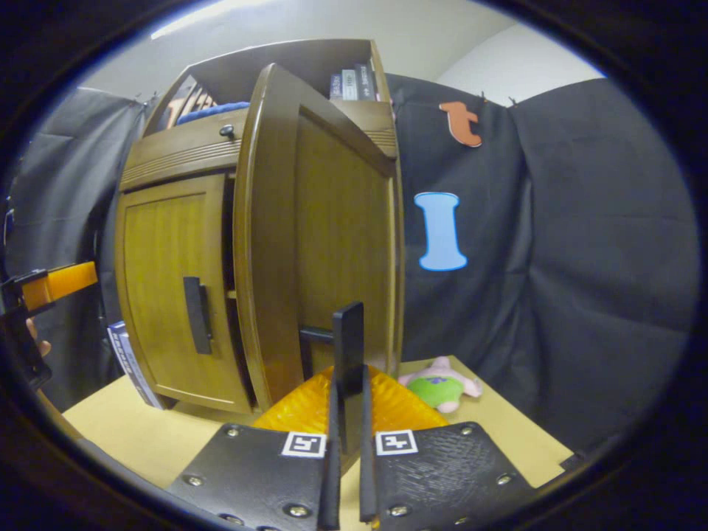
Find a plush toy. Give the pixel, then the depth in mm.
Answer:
(441, 386), 467 mm

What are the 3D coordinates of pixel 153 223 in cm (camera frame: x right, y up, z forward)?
(-36.5, 9.1, 31.1)

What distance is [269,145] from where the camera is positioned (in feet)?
0.48

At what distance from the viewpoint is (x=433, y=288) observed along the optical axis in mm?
786

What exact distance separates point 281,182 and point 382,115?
0.31 m

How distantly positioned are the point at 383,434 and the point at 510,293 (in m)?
0.97

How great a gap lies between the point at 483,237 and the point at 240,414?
3.264 ft

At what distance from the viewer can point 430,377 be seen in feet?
1.67

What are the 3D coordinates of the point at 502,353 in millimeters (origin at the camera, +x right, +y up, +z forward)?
(672, -443, 848)

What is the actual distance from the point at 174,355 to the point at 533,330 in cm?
120.2

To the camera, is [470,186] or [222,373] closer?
[222,373]

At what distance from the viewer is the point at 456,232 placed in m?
0.78

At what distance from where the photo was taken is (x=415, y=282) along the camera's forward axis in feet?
2.56

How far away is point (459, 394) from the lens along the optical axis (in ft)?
1.47

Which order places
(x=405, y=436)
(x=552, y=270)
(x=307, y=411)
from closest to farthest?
1. (x=405, y=436)
2. (x=307, y=411)
3. (x=552, y=270)

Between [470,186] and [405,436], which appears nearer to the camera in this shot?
[405,436]

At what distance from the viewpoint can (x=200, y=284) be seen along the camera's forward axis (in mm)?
331

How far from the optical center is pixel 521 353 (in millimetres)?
802
